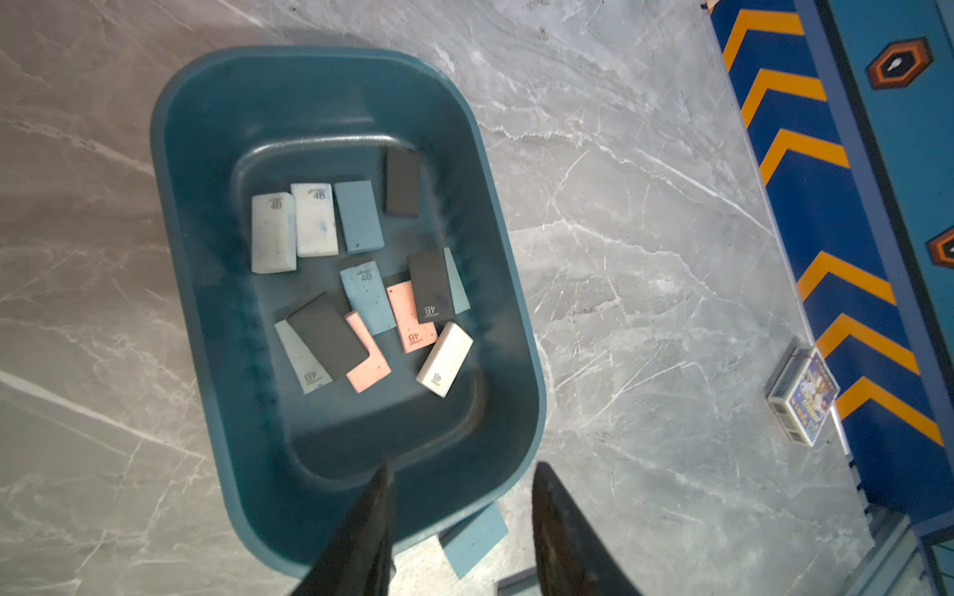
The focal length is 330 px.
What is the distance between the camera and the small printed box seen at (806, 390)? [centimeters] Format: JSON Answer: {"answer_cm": 37.0}
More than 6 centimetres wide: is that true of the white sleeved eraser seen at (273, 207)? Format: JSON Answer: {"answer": false}
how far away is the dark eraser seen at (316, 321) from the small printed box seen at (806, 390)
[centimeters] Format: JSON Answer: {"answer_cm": 50.4}
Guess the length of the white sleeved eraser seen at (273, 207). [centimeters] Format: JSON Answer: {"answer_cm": 4.5}
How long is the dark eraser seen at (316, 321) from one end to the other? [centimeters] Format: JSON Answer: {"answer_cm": 4.4}
